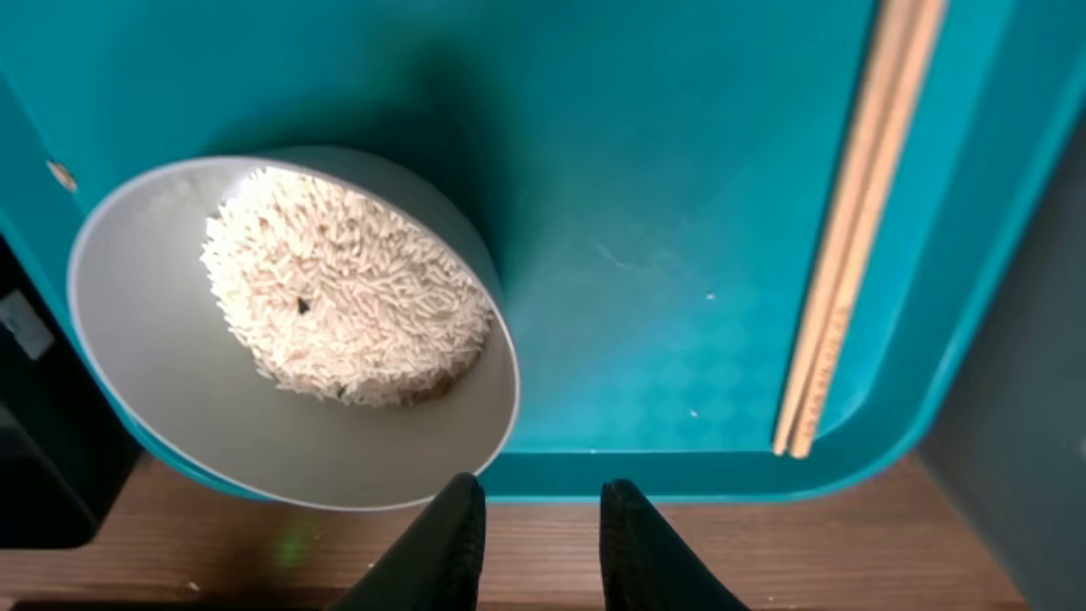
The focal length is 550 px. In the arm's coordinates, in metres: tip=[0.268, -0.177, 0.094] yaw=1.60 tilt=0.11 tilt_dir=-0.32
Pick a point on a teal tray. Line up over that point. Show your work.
Teal tray: at (623, 128)
Where the gripper would land: (553, 249)
Offset right in the image ≈ 0.019 m
Offset up in the image ≈ 0.039 m
Image right, in the arm's axes = (cos(yaw), sin(yaw)) = (cos(1.60), sin(1.60)) = (-0.029, 1.000)
Image up, in the arm's axes = (-sin(yaw), cos(yaw)) = (-1.000, -0.029)
Move = offset right × image right + offset up × image up = 0.019 × (-0.029, 1.000) + 0.039 × (-1.000, -0.029) = (-0.040, 0.018) m
Target = tip + move = (0.268, -0.177) + (-0.040, 0.018) = (0.228, -0.159) m
Distance to move = √((-0.040)² + 0.018²) = 0.044 m
Lined up to begin with (within 0.02 m)? 0.044 ≥ 0.02, so no
